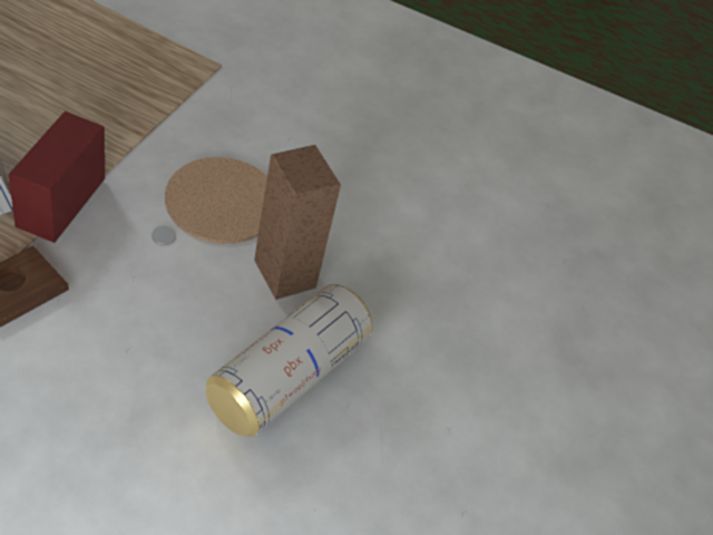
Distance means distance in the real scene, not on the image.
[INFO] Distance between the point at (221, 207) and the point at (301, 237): 127 millimetres
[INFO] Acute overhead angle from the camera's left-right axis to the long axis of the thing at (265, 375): 49 degrees
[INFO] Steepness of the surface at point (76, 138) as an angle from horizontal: 0 degrees
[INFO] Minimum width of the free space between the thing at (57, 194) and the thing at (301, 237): 149 millimetres
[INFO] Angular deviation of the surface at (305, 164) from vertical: 90 degrees
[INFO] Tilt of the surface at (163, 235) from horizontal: 0 degrees
